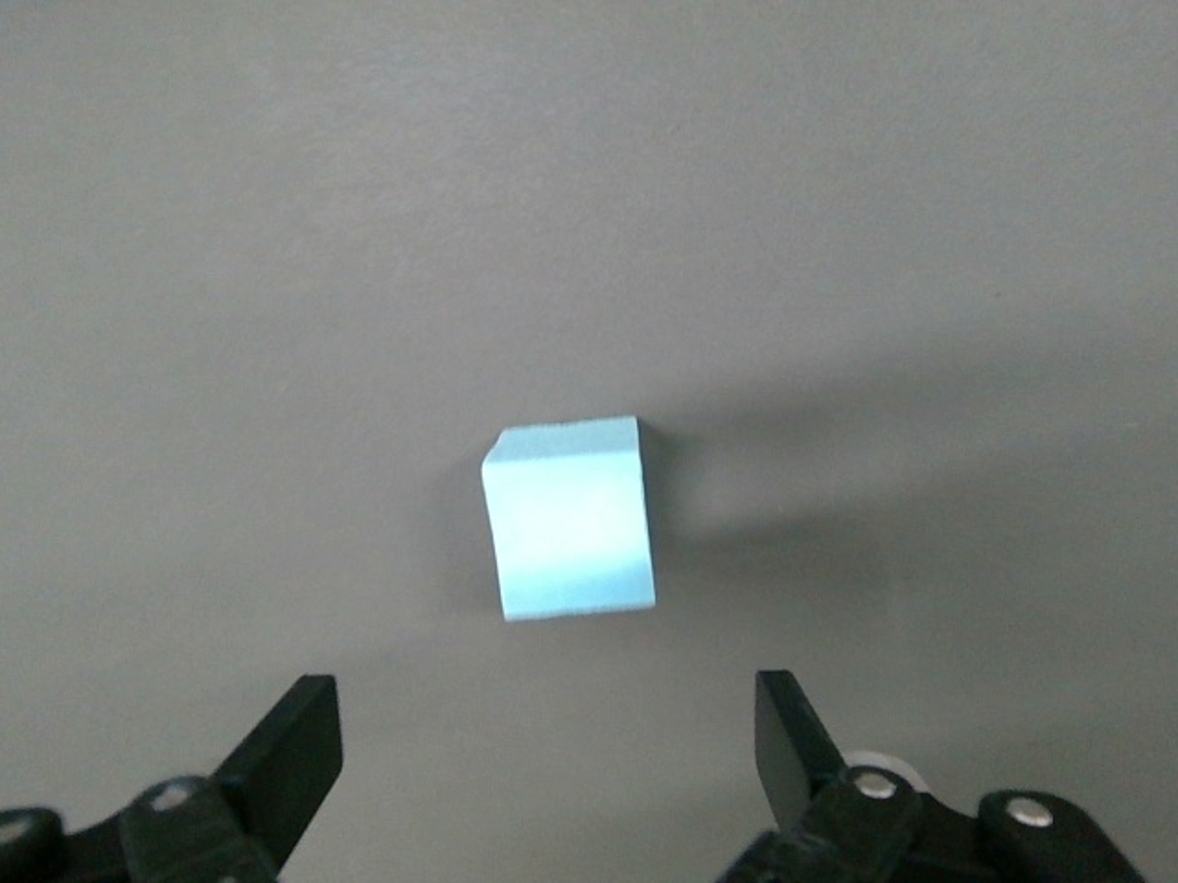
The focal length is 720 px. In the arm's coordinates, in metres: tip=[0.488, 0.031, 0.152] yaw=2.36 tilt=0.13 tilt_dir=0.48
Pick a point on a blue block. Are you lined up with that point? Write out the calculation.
Blue block: at (565, 501)
Spot straight below the gripper: (576, 566)
Error right in the image ≈ -0.003 m
Error up in the image ≈ 0.024 m
Image right, in the arm's axes = (cos(yaw), sin(yaw)) = (cos(2.36), sin(2.36)) = (-0.710, 0.704)
Image up, in the arm's axes = (-sin(yaw), cos(yaw)) = (-0.704, -0.710)
Move = error right * image right + error up * image up = -0.003 * (-0.710, 0.704) + 0.024 * (-0.704, -0.710) = (-0.015, -0.019) m
Target = tip + move = (0.488, 0.031) + (-0.015, -0.019) = (0.473, 0.012) m
Distance to move = sqrt((-0.015)^2 + (-0.019)^2) = 0.024 m
Lined up (within 0.02 m)? 0.024 >= 0.02, so no
